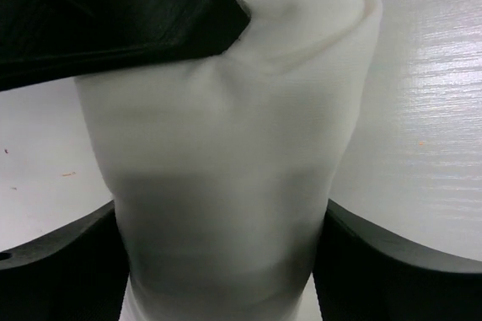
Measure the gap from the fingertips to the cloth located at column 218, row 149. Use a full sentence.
From the fingertips, the distance to the cloth comes to 6.3 centimeters.
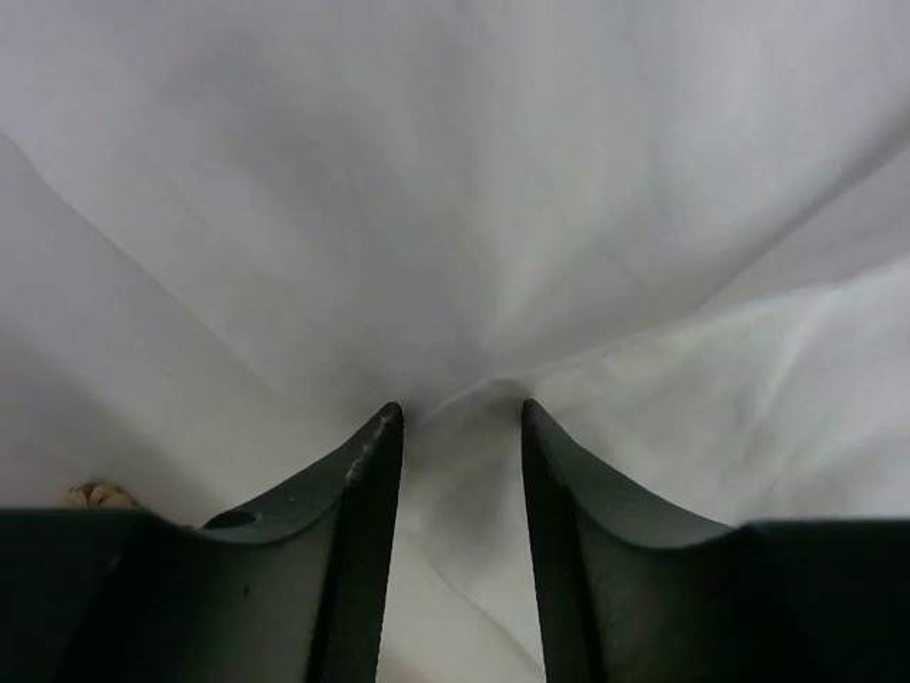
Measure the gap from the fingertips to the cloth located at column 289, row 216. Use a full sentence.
From the fingertips, the distance to the cloth comes to 6.6 centimeters.
